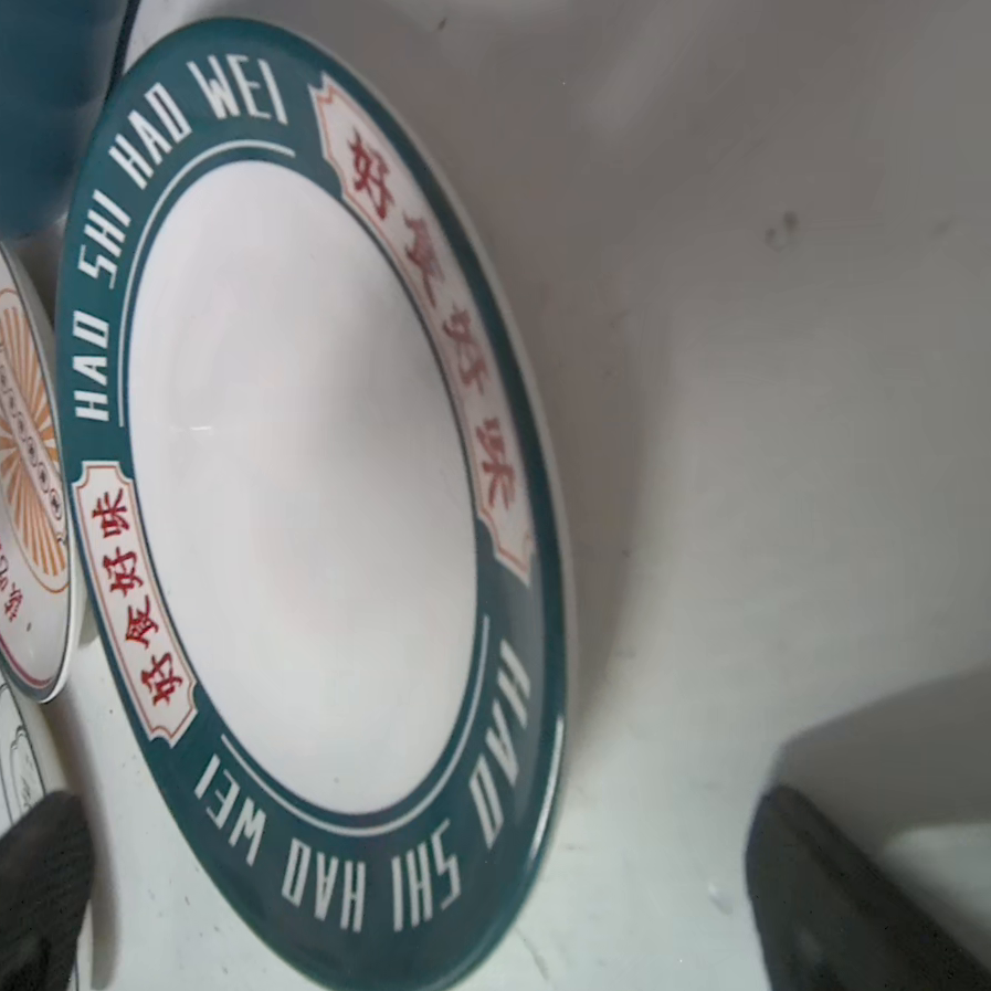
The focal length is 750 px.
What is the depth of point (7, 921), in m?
0.076
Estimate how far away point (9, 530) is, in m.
0.338
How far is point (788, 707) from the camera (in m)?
0.093
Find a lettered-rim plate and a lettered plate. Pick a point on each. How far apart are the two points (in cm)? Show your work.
Lettered-rim plate: at (385, 898), depth ≈ 14.3 cm
Lettered plate: at (304, 433), depth ≈ 16.2 cm
Difference across the image ≈ 8.5 cm
Depth difference = 16.2 - 14.3 = 1.9 cm
Distance = √(difference across the image² + depth difference²) = √(8.5² + 1.9²) = 8.7 cm
